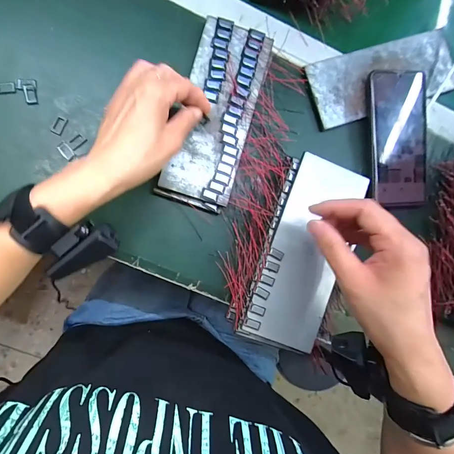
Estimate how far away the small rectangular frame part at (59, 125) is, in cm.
32.2
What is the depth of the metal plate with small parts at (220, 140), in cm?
33.3
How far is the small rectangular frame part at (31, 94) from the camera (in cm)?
32.0
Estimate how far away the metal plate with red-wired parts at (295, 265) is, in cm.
31.8
